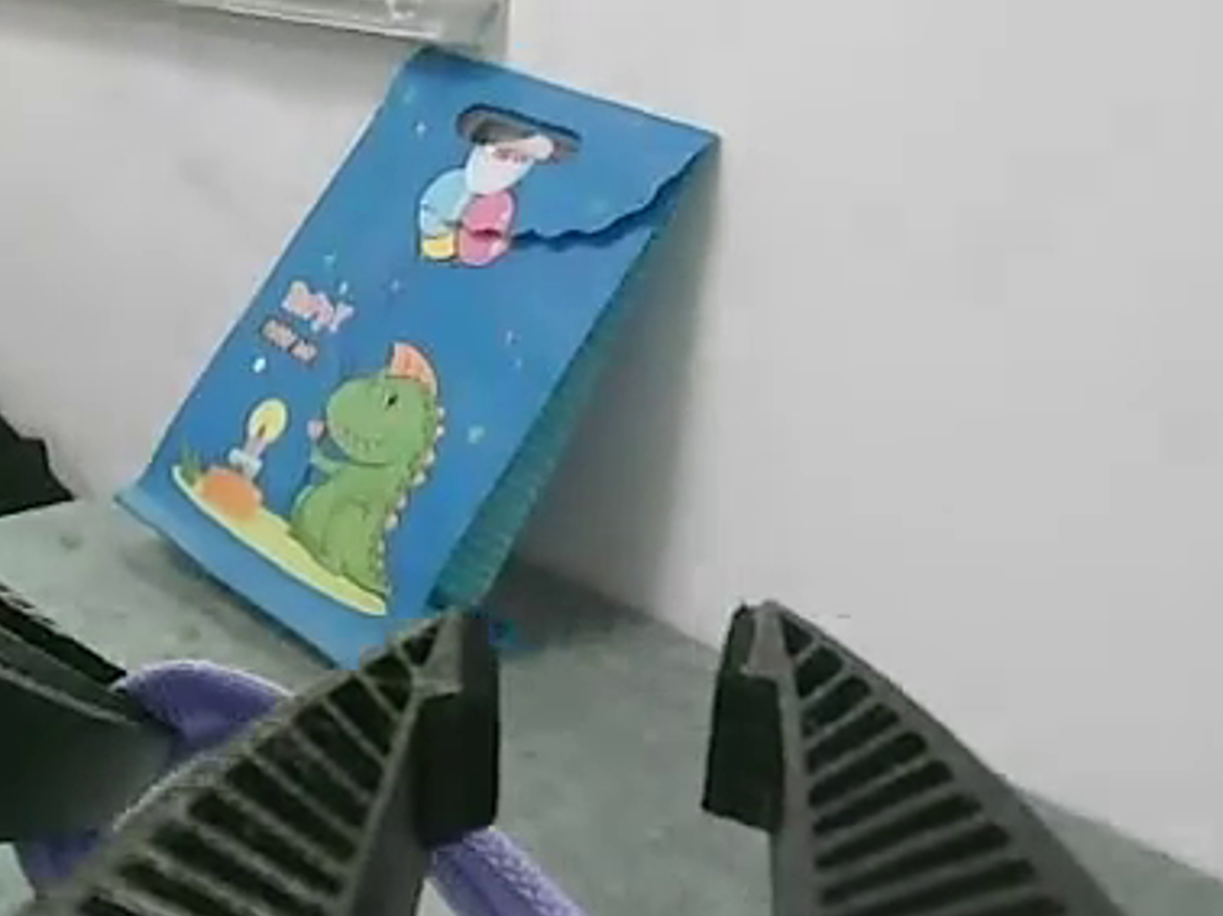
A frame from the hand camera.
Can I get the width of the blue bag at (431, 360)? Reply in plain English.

9.9in wide.

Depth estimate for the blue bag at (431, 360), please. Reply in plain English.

23.3in from the camera.

